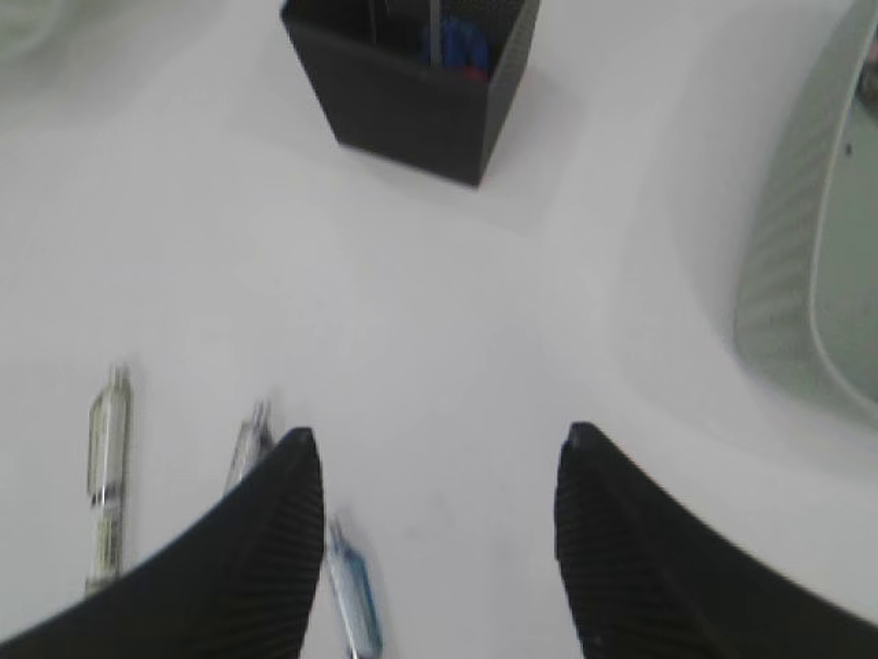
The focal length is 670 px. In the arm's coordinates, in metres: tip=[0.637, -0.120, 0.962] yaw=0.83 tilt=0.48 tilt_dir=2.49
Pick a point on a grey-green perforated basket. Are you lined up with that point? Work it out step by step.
Grey-green perforated basket: at (811, 234)
Going straight down, the gripper lands at: (444, 382)
Error right in the picture ≈ 0.118 m
Error up in the picture ≈ 0.053 m
Picture right, in the arm's axes = (cos(yaw), sin(yaw)) = (cos(0.83), sin(0.83)) = (0.675, 0.738)
Picture up, in the arm's axes = (-sin(yaw), cos(yaw)) = (-0.738, 0.675)
Move = error right × picture right + error up × picture up = 0.118 × (0.675, 0.738) + 0.053 × (-0.738, 0.675) = (0.041, 0.123) m
Goal = tip + move = (0.637, -0.120) + (0.041, 0.123) = (0.678, 0.003) m
Distance to move = √(0.041² + 0.123²) = 0.130 m
Lined up (within 0.02 m)? 0.130 ≥ 0.02, so no
